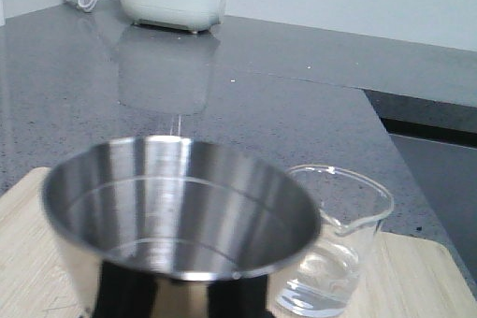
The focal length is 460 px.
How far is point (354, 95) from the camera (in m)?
0.670
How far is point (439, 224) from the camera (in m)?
0.364
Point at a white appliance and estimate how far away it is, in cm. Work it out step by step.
Location: (169, 8)
Endpoints: (126, 14), (224, 14)
Size in pixels = 224 - 126 = 98 px
Real size ~ 19.9 cm
Distance = focal length * real size / size in pixels = 460 * 19.9 / 98 = 93.4 cm
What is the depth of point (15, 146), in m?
0.390
